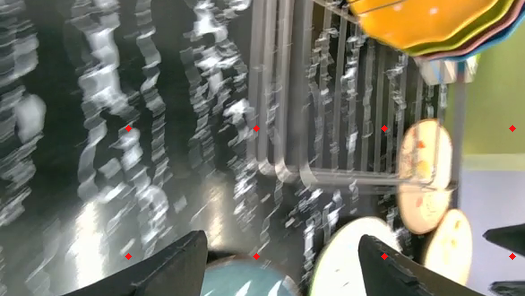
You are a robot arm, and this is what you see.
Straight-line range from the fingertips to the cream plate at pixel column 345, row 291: 376mm.
